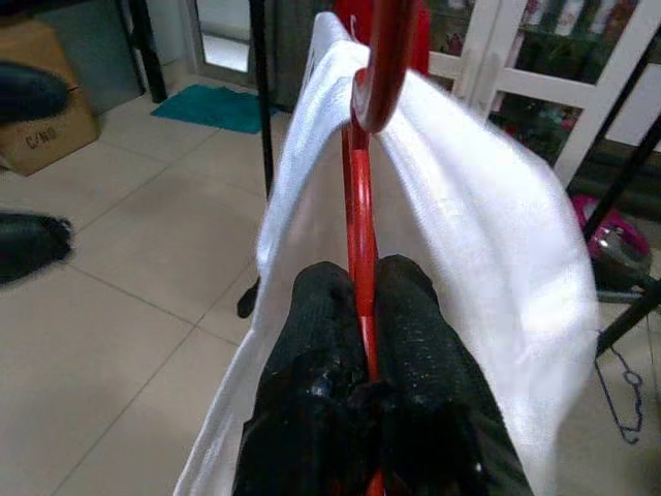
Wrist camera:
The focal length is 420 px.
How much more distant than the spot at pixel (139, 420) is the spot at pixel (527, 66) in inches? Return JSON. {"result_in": 7.9}
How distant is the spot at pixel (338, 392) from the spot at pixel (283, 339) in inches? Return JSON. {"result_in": 0.5}
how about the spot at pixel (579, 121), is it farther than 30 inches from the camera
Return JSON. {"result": true}
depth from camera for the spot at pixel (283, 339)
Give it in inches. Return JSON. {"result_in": 2.7}
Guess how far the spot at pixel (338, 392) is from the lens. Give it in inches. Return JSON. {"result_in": 2.4}
